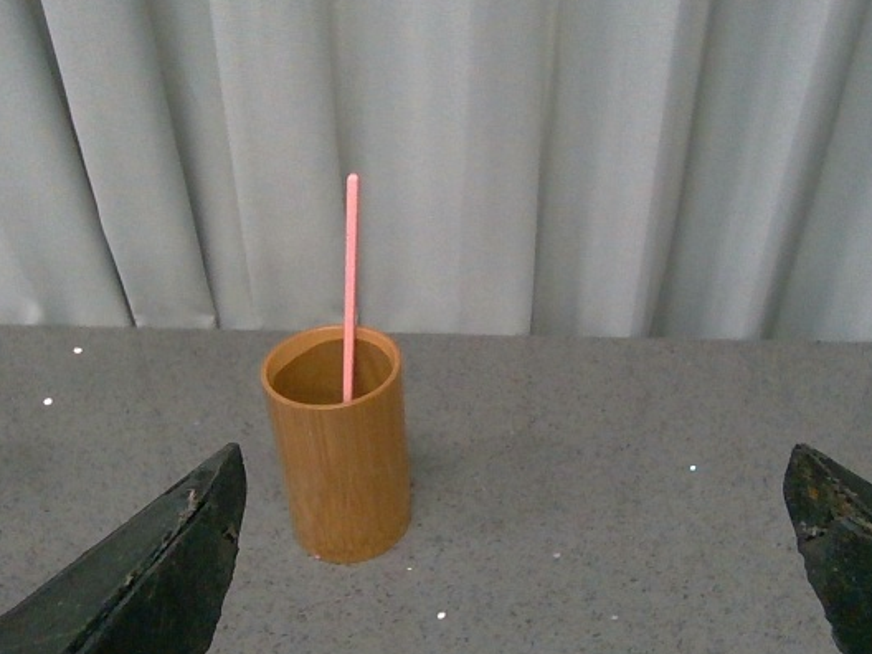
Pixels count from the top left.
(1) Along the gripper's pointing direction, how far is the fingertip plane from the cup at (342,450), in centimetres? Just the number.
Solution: 20.3
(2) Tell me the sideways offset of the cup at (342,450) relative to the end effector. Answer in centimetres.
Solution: left: 6.7
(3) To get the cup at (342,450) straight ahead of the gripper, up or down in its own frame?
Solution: down
